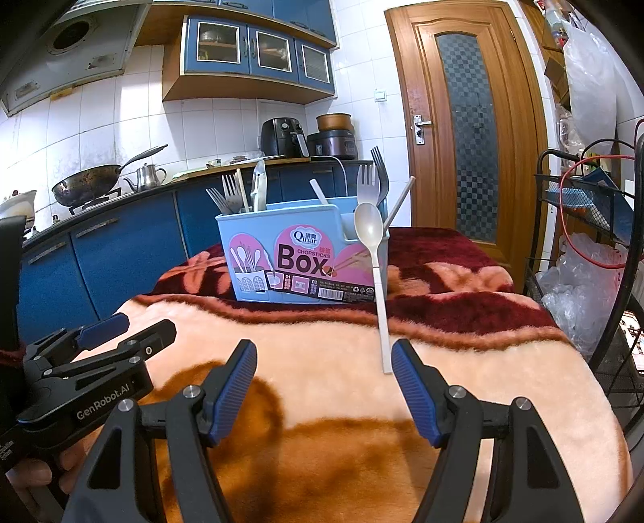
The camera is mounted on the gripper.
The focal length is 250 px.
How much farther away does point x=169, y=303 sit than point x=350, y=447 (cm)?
It's 17.9 cm farther away.
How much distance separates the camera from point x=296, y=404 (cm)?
That's 14.9 cm.
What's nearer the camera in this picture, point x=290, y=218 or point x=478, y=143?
That's point x=290, y=218.
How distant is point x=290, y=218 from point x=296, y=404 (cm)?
It comes to 16.8 cm.
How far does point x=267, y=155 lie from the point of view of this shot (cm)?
I'd estimate 121.1 cm.
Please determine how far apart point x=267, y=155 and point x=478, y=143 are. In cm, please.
It's about 116.0 cm.
